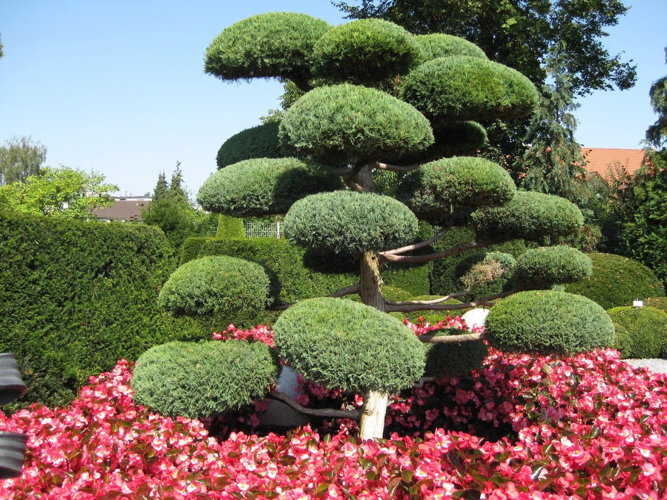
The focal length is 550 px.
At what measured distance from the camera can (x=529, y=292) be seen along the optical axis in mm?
3621

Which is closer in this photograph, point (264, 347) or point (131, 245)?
point (264, 347)

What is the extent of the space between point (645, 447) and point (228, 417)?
3.22 metres

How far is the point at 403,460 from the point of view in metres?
2.77

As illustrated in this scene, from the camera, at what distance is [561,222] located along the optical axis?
13.5 ft

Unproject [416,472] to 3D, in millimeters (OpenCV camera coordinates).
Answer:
(396, 1061, 2613)

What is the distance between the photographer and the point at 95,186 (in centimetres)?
2134

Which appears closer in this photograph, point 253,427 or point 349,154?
point 349,154

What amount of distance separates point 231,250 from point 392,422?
17.3 feet

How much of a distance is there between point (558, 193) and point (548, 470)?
1297 cm

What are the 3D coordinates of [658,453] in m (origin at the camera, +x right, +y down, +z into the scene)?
(1.59, 1.00, 2.68)

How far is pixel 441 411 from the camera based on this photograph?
474 cm

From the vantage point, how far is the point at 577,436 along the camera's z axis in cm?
336

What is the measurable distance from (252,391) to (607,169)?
73.5 ft

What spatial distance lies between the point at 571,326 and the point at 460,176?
117 centimetres

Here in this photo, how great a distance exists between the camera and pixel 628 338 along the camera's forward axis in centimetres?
802

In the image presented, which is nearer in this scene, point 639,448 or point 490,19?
point 639,448

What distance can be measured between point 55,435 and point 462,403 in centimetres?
308

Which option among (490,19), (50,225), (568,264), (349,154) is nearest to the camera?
(349,154)

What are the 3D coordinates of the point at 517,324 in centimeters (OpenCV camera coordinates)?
(115, 46, 341)

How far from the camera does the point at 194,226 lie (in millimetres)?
19375

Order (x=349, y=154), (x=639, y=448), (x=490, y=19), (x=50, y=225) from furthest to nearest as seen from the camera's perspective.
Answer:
(x=490, y=19) > (x=50, y=225) > (x=349, y=154) > (x=639, y=448)

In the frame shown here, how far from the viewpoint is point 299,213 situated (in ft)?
10.7
